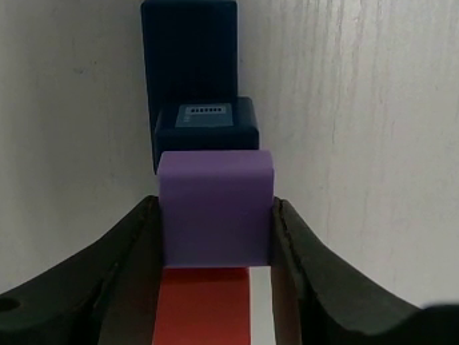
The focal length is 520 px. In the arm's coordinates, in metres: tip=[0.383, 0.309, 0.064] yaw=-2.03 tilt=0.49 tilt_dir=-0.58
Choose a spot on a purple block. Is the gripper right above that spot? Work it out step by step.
Purple block: pixel (215, 190)
Where the gripper would land: (218, 209)
Offset right in the image ≈ -0.001 m
Offset up in the image ≈ 0.011 m
Image right, in the arm's axes = (cos(yaw), sin(yaw)) = (cos(-2.03), sin(-2.03)) = (-0.443, -0.896)
Image up, in the arm's axes = (-sin(yaw), cos(yaw)) = (0.896, -0.443)
Move = offset right × image right + offset up × image up = -0.001 × (-0.443, -0.896) + 0.011 × (0.896, -0.443) = (0.010, -0.004) m
New position = tip + move = (0.383, 0.309) + (0.010, -0.004) = (0.393, 0.305) m
Distance to move = √(0.010² + (-0.004)²) = 0.011 m
Lined up (within 0.02 m)? 0.011 < 0.02, so yes
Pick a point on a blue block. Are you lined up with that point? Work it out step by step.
Blue block: pixel (215, 123)
Where the gripper would land: (218, 209)
Offset right in the image ≈ -0.001 m
Offset up in the image ≈ 0.022 m
Image right, in the arm's axes = (cos(yaw), sin(yaw)) = (cos(-2.03), sin(-2.03)) = (-0.443, -0.896)
Image up, in the arm's axes = (-sin(yaw), cos(yaw)) = (0.896, -0.443)
Move = offset right × image right + offset up × image up = -0.001 × (-0.443, -0.896) + 0.022 × (0.896, -0.443) = (0.020, -0.009) m
New position = tip + move = (0.383, 0.309) + (0.020, -0.009) = (0.403, 0.300) m
Distance to move = √(0.020² + (-0.009)²) = 0.022 m
Lined up (within 0.02 m)? 0.022 ≥ 0.02, so no
